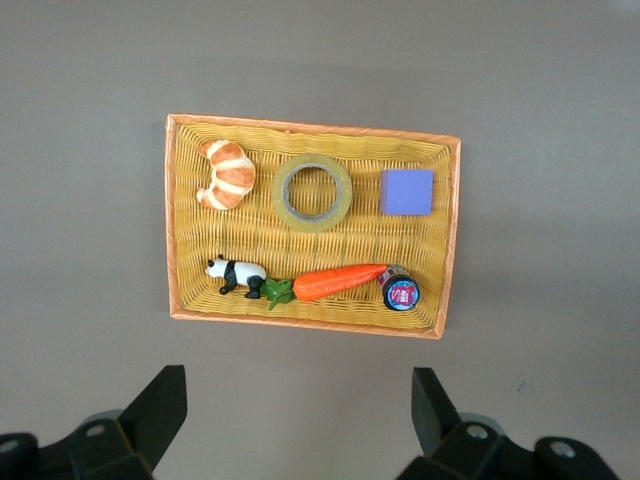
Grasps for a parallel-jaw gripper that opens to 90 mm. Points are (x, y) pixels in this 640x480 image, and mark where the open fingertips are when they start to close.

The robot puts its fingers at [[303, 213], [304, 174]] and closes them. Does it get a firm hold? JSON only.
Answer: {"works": false, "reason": "too_narrow"}

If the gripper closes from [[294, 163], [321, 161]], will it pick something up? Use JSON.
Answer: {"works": false, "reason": "too_narrow"}

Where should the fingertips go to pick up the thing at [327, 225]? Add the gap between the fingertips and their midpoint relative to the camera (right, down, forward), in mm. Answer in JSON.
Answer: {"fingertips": [[317, 207], [325, 235]], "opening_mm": 43, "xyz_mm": [-2, -33, 573]}

